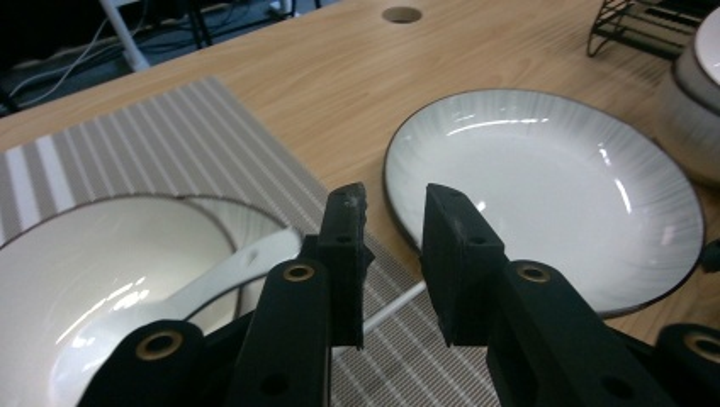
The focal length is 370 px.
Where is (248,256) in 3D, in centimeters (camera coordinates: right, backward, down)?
(-4.2, -13.9, 2.0)

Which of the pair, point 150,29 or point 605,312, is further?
point 150,29

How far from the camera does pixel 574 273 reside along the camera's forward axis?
8.11 inches

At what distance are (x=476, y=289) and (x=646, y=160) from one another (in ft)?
0.744

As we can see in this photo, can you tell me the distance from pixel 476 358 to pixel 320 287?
15.5 cm

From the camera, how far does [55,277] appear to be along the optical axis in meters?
0.165

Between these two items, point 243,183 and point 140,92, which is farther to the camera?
point 140,92

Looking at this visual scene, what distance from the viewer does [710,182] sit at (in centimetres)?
24.9

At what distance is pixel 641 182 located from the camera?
23.3cm

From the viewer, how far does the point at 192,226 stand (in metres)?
0.169

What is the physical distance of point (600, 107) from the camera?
0.324 meters

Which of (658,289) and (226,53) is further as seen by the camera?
(226,53)

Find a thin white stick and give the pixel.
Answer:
(391, 309)

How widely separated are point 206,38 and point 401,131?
1.205 m

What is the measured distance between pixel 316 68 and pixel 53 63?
6.144 feet

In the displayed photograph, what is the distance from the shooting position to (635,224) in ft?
0.727

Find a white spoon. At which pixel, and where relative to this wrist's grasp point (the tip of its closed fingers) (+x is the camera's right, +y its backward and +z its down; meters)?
(230,272), offset (-0.059, -0.025, 0.018)

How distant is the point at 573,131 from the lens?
265 mm

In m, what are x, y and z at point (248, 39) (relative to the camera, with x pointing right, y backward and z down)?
(-0.129, -0.426, -0.191)
